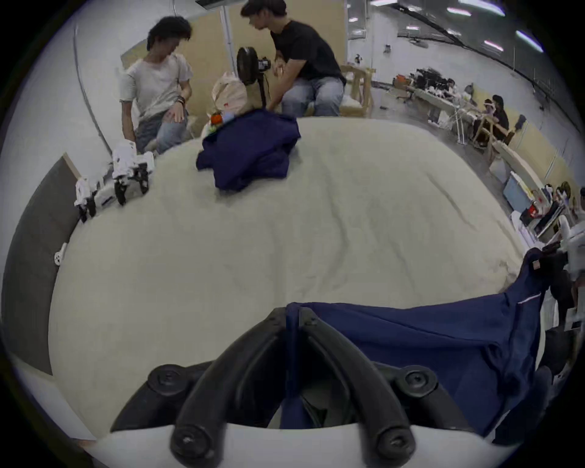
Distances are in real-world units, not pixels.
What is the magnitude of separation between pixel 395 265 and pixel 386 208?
12.5 cm

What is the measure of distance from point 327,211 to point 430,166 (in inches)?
16.55

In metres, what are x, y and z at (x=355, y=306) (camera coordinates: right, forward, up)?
(0.084, 0.208, -0.095)

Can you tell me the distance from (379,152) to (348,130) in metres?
0.170

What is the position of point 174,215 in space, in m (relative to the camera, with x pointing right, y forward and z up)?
(-0.279, 0.348, 0.046)

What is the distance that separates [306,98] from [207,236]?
0.871 meters

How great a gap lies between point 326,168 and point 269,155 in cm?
13.9

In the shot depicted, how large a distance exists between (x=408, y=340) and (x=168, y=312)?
35.9 centimetres

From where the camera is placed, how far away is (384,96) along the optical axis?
298.5cm

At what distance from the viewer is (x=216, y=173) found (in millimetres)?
347

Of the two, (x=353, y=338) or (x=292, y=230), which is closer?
(x=353, y=338)

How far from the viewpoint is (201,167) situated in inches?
17.38

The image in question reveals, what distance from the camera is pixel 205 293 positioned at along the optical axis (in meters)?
0.241

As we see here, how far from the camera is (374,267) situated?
0.247m

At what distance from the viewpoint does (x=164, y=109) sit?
25.69 inches

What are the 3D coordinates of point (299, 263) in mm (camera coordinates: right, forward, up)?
(10, 262, -43)

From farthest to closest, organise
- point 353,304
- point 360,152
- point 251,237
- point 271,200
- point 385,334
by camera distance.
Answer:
point 360,152
point 271,200
point 251,237
point 353,304
point 385,334

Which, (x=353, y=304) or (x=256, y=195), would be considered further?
(x=256, y=195)

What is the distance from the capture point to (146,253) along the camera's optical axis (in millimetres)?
293

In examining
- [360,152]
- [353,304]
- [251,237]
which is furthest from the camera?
[360,152]

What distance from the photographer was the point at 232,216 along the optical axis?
1.067ft

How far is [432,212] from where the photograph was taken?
11.92 inches

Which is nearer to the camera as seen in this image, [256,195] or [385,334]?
[385,334]
